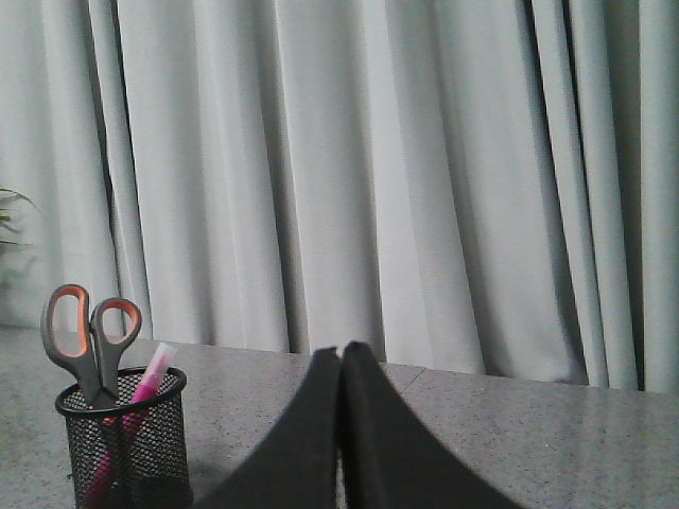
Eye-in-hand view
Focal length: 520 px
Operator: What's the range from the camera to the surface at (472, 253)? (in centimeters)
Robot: 67.6 cm
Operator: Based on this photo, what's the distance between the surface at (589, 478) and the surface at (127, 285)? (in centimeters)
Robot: 75.6 cm
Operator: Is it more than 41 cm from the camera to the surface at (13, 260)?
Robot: yes
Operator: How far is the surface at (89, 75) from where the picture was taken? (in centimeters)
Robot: 87.2 cm
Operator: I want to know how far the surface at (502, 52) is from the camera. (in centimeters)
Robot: 62.4 cm
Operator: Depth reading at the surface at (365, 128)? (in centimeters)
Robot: 71.7 cm
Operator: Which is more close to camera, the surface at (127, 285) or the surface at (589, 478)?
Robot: the surface at (589, 478)
